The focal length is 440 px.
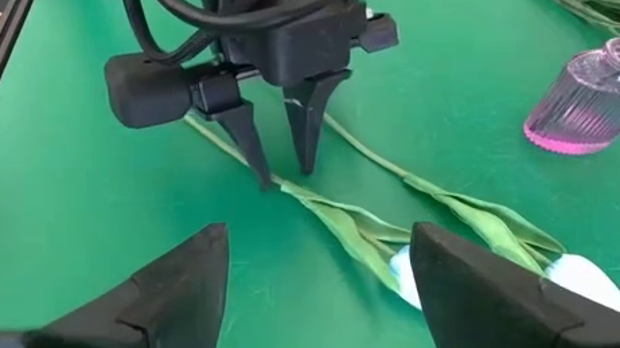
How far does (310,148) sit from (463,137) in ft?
0.45

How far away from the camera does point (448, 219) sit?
31.3cm

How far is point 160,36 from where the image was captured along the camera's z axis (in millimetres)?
410

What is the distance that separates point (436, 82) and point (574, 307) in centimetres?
34.7

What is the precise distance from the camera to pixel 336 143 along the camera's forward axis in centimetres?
34.7

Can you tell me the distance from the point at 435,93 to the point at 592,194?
5.53 inches

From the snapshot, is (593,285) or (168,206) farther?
(168,206)

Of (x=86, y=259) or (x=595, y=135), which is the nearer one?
(x=86, y=259)

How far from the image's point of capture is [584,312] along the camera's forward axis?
0.07m

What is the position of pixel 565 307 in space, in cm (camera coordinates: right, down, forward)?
(3.9, 2.0, 6.9)

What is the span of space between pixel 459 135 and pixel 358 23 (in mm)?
169

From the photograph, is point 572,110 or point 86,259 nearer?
point 86,259

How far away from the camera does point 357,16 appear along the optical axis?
22.6cm

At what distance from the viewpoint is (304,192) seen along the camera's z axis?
1.020ft

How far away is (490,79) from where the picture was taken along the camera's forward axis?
400 millimetres

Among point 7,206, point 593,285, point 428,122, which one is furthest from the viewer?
point 428,122

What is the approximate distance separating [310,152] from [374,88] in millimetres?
118

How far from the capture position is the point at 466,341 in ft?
0.28

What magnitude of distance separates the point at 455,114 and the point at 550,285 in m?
0.31

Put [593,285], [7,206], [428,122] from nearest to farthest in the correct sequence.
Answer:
1. [593,285]
2. [7,206]
3. [428,122]

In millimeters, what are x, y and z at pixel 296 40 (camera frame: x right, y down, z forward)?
(-7, -67, 220)

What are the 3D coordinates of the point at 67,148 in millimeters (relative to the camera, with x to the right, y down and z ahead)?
(-190, -20, 330)

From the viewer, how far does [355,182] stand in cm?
32.8
